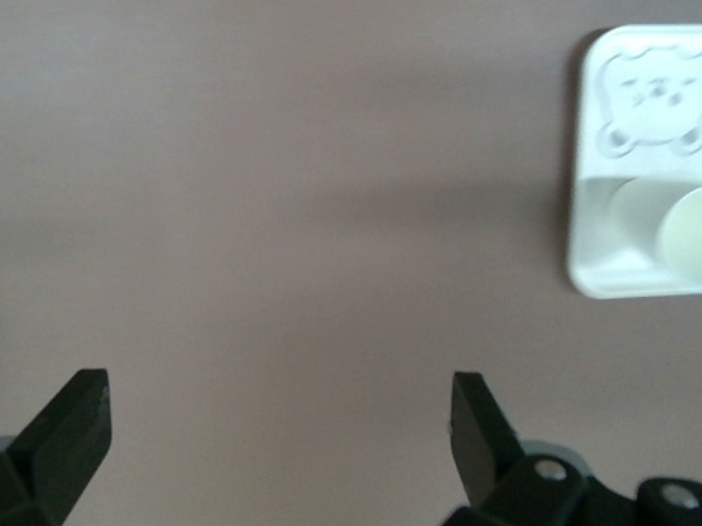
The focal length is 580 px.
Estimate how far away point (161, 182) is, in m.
0.45
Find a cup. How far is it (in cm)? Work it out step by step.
Location: (699, 230)
Endpoints: (680, 277), (688, 181)
Size in the image = sqrt((688 - 680)**2 + (277 - 181)**2) = 96 px
Physical size ~ 6.8 cm
Distance = focal length * physical size / size in the image = 580 * 6.8 / 96 = 41.1 cm
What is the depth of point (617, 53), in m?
0.46
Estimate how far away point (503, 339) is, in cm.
49.7
